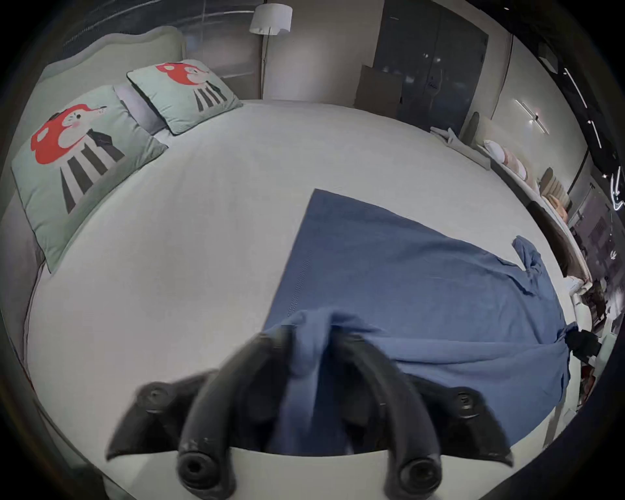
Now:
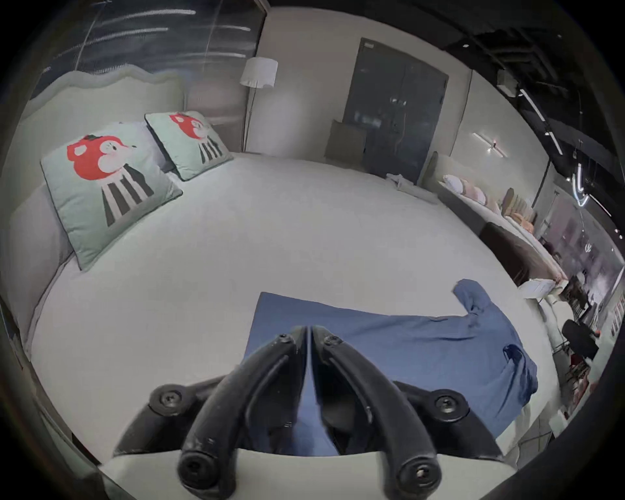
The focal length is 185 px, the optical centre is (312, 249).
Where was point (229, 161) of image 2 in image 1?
[237, 108]
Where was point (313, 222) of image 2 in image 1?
[351, 176]
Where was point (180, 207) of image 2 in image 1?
[162, 166]
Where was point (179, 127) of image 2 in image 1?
[168, 76]
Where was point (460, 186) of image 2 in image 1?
[501, 154]
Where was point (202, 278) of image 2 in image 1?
[154, 289]
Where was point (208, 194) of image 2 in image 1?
[199, 145]
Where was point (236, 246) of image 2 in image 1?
[215, 221]
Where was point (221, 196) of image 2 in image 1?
[215, 145]
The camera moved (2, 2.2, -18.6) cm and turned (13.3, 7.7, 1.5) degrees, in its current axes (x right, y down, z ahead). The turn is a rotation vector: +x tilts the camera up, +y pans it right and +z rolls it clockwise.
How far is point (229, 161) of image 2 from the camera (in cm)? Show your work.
Same point in image 1: (237, 108)
Lens distortion: too large to triangulate
Depth ≈ 89.0 cm
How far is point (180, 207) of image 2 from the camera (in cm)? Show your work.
Same point in image 1: (162, 166)
Lens distortion: too large to triangulate
Depth ≈ 45.3 cm
